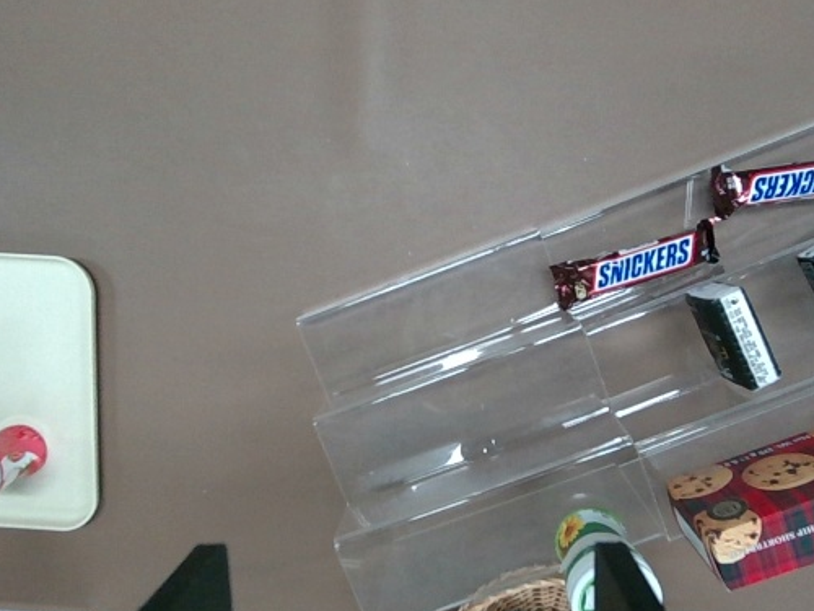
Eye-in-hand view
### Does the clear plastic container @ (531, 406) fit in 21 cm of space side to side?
yep

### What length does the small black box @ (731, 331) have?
Approximately 8.4 cm.

